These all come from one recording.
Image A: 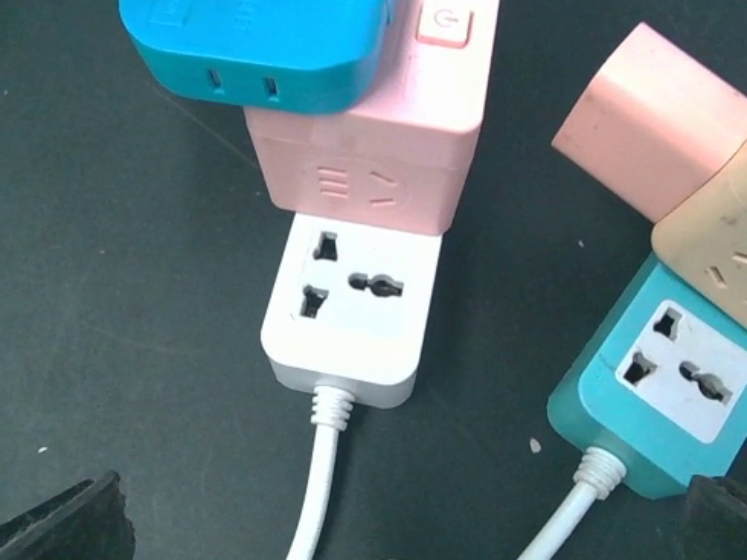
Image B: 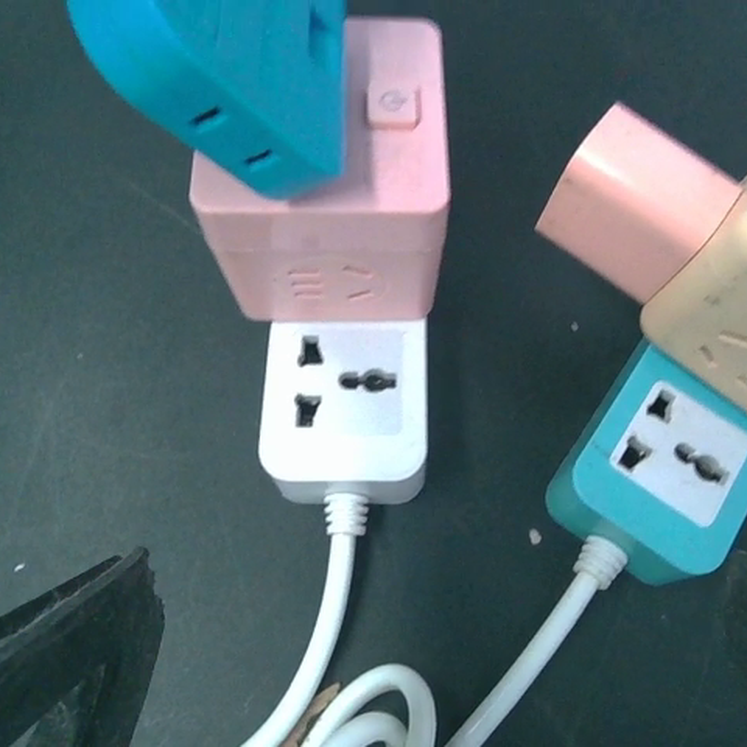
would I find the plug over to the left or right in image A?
Right
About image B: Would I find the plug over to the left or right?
Right
